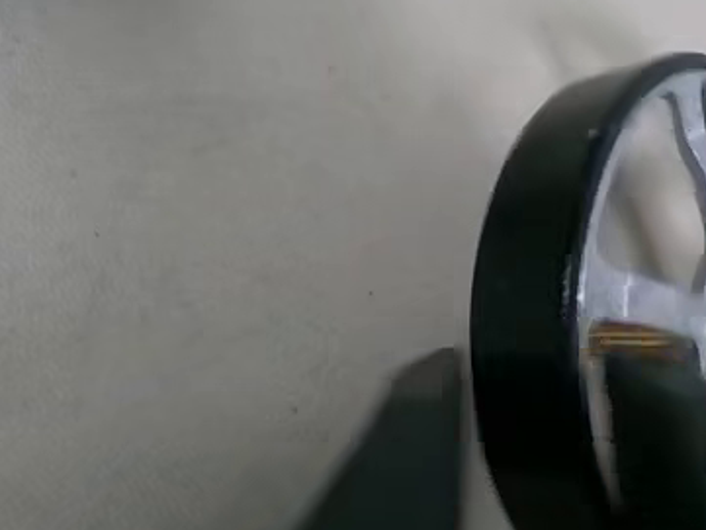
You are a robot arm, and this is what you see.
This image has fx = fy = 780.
<question>What's the camera depth reading for the point at (425, 439)? Measure in metres. Format: JSON</question>
<answer>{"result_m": 0.073}</answer>
<question>How far from the point at (353, 47) is the point at (425, 439)? Measure in metres. Format: JSON</question>
<answer>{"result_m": 0.072}</answer>
<question>Compute the depth of the point at (210, 376) in camera coordinates. Measure in metres. Format: JSON</question>
<answer>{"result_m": 0.101}</answer>
<question>what is distance of the point at (223, 337) to the camera
Measure in metres. Format: JSON</question>
<answer>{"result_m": 0.103}</answer>
<question>Tell me how far into the scene the point at (212, 214) sits, measured from the camera. Measure in metres. Format: JSON</question>
<answer>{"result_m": 0.107}</answer>
